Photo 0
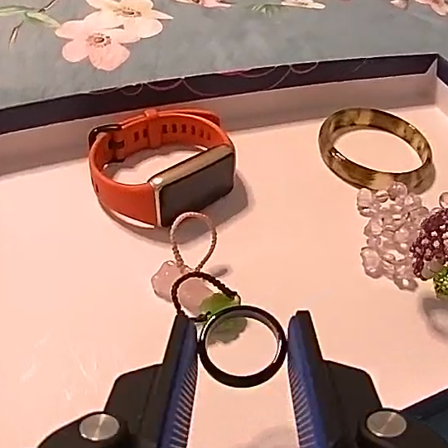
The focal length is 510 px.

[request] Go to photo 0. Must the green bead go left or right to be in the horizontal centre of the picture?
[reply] Left.
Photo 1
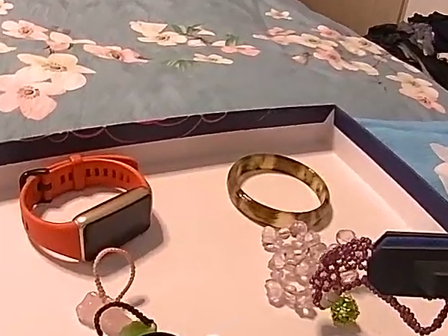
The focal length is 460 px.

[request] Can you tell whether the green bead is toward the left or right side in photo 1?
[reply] Right.
